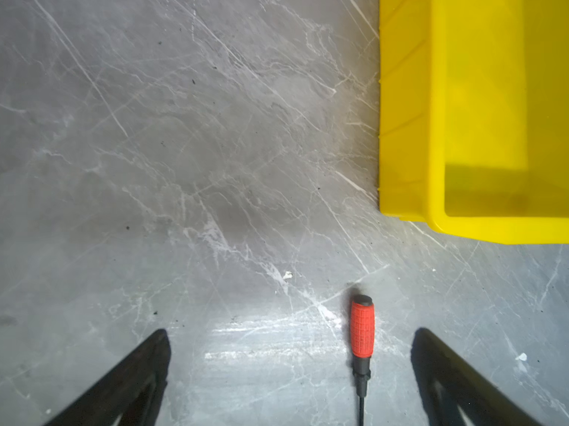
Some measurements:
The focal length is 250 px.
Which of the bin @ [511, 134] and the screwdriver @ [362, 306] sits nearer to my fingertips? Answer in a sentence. Checking the bin @ [511, 134] against the screwdriver @ [362, 306], the one nearer my gripper is the screwdriver.
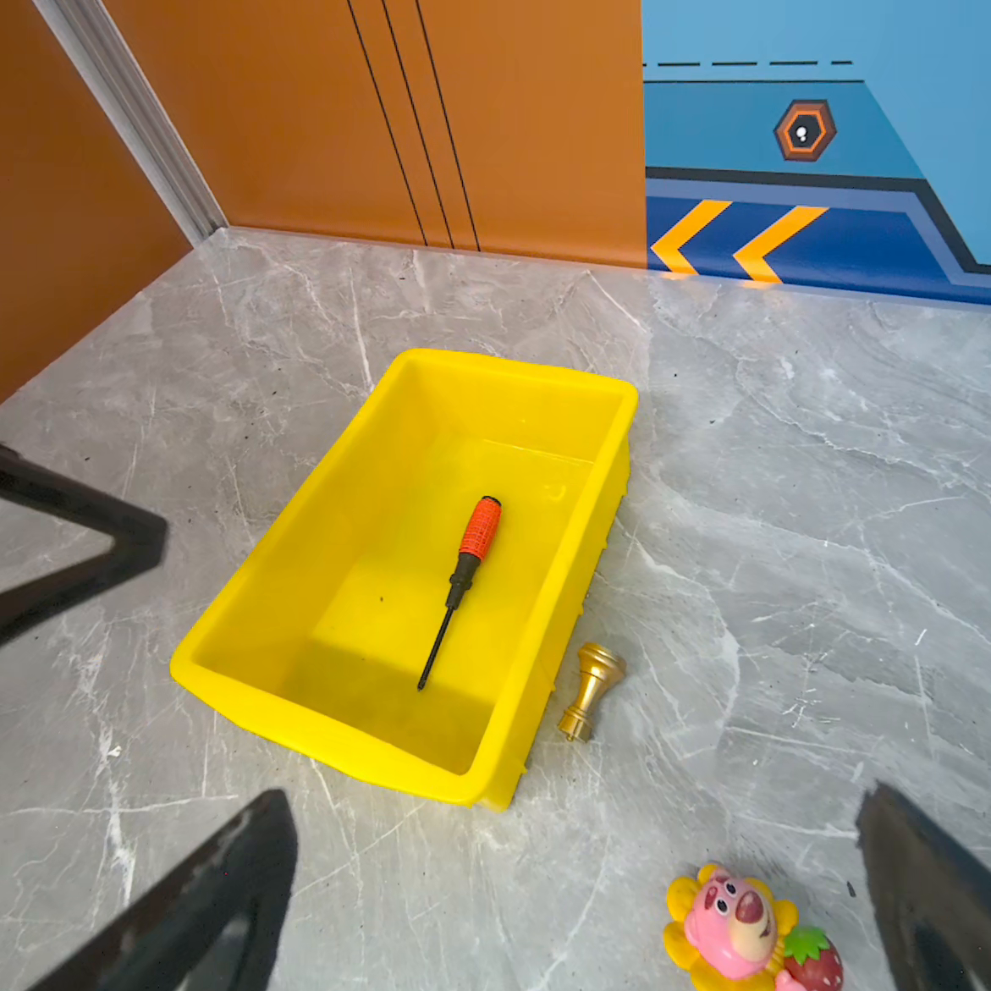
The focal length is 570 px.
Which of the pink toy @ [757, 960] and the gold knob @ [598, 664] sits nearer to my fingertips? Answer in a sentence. Checking the pink toy @ [757, 960] against the gold knob @ [598, 664], the one nearer my gripper is the pink toy.
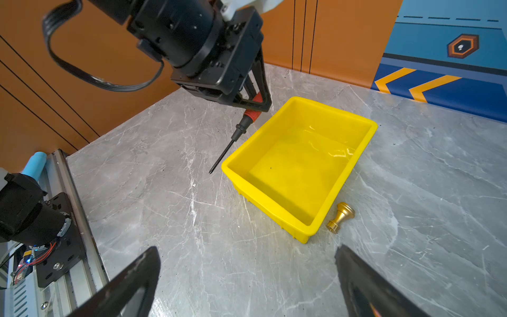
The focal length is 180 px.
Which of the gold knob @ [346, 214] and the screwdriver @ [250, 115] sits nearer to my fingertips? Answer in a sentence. Checking the gold knob @ [346, 214] against the screwdriver @ [250, 115], the one nearer my gripper is the screwdriver.
